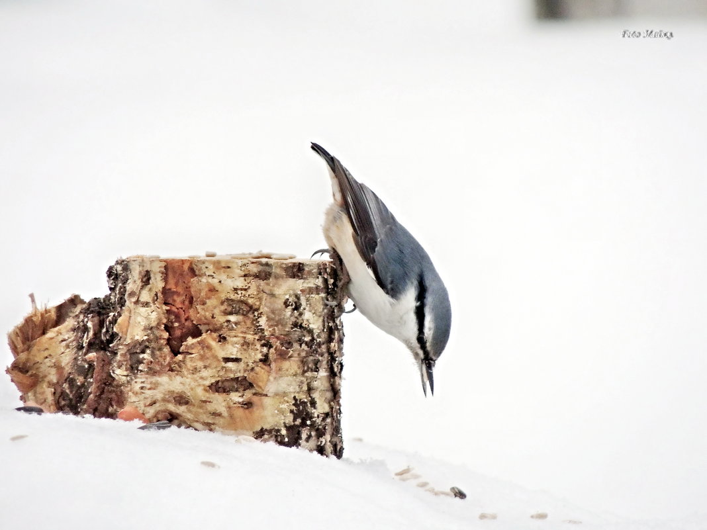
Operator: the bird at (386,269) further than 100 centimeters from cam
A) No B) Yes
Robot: A)
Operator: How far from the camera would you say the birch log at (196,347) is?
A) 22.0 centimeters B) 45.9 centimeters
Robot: B)
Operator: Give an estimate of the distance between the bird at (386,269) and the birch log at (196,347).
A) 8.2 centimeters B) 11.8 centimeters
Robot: B)
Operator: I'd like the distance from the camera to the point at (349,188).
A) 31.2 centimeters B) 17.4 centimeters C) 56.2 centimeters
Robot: C)
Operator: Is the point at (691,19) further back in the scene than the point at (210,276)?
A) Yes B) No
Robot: A)
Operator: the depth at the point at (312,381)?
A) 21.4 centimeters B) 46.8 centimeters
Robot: B)
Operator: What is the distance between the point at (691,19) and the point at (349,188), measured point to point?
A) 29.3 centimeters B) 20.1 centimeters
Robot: A)
